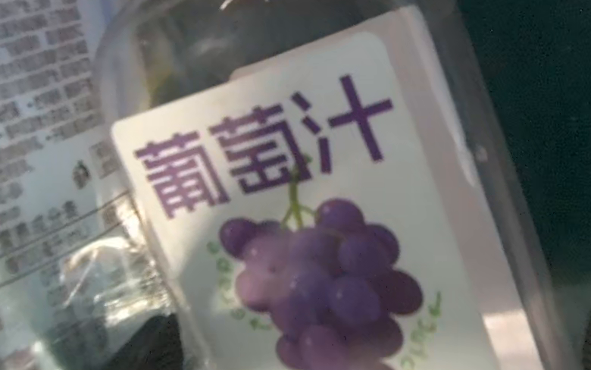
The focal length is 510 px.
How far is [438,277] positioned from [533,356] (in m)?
0.020

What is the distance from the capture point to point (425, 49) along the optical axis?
2.61 inches

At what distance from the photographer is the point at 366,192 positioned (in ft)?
0.250

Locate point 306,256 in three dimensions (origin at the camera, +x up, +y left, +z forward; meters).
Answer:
(-0.009, -0.002, 0.084)

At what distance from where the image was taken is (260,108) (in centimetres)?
7.6

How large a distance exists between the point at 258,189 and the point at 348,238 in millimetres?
15

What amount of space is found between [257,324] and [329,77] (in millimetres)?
43

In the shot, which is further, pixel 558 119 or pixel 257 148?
pixel 558 119

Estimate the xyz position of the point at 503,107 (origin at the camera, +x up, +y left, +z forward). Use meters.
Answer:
(0.016, -0.046, 0.107)

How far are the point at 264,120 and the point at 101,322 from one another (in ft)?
0.197

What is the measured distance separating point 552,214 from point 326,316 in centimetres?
6.0

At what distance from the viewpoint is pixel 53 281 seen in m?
0.109

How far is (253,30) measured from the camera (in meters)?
0.072

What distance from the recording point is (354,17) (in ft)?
0.219

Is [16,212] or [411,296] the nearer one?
[411,296]

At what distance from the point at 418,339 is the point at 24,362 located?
0.242 feet

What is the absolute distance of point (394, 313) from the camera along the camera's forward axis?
0.083 m

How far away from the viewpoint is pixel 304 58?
7.0 centimetres

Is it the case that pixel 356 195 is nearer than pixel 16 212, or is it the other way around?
pixel 356 195

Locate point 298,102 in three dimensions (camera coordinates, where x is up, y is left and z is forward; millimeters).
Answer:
(11, -1, 73)

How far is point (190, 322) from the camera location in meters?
0.101
